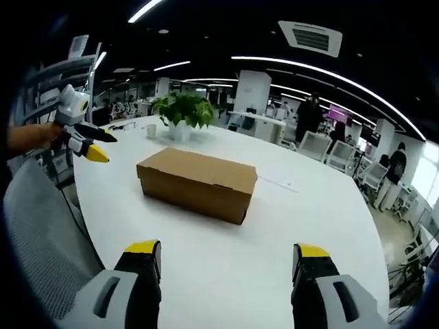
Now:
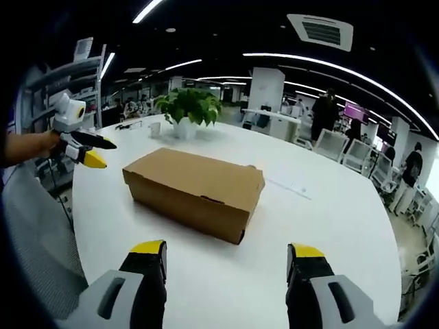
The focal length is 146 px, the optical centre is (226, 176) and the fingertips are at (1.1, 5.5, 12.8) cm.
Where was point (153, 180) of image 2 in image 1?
[171, 173]
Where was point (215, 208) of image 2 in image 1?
[223, 194]
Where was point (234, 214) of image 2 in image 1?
[238, 198]
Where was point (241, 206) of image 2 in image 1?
[245, 191]
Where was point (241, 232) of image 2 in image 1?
[244, 212]
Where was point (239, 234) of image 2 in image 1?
[241, 215]
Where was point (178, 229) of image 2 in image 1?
[189, 216]
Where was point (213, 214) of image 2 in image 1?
[222, 199]
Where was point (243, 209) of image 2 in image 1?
[247, 192]
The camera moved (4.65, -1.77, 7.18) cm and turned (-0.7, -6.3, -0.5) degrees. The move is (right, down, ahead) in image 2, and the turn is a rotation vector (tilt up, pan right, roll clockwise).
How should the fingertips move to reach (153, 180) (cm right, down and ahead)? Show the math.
Same point in image 1: (171, 173)
Lens distortion: too large to triangulate
Estimated depth ~ 25.1 cm
Right of the camera ~ -13.6 cm
Down from the camera ~ 0.8 cm
From the fingertips = (right, down, depth) - fingertips = (-13.6, 0.8, 25.1) - (1.1, 5.5, 12.8) = (-14.7, -4.7, 12.3) cm
Between the fingers? no
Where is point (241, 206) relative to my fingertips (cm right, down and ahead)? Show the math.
Same point in image 1: (245, 191)
Lens distortion: small
Corrected for the turn = (245, 191) rotated by (0.7, 6.3, 0.5) degrees = (261, 190)
Parallax in x = 261 - 241 = 20 px
Pixels from centre = 261 - 226 = 35 px
Depth = (focal length * move right - pixels from centre * move ahead) / parallax = (146 * 4.65 - 35 * 7.18) / 20 = (678.9 - 251.3) / 20 = 427.6 / 20 = 21.4 cm
Right of the camera ~ 2.3 cm
Down from the camera ~ 4.6 cm
From the fingertips = (right, down, depth) - fingertips = (2.3, 4.6, 21.4) - (1.1, 5.5, 12.8) = (1.2, -0.9, 8.6) cm
Between the fingers? no
